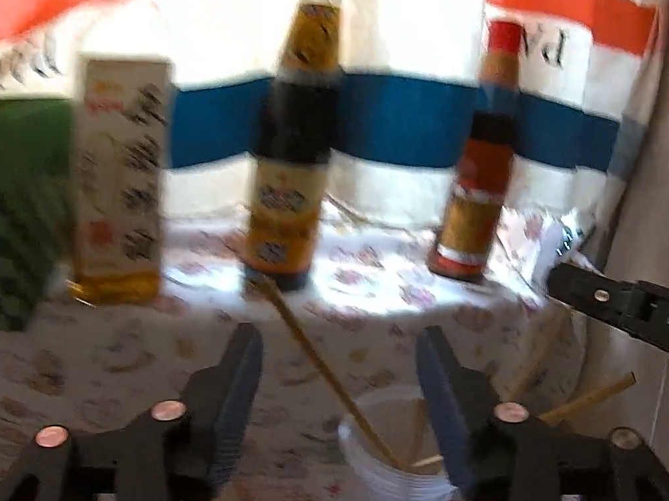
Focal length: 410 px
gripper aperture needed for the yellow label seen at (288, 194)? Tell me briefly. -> About 50 mm across.
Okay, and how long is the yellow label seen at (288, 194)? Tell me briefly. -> 82 mm or so.
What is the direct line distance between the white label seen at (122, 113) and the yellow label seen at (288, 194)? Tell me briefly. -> It comes to 125 mm.
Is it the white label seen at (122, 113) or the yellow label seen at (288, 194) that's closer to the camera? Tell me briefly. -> the white label
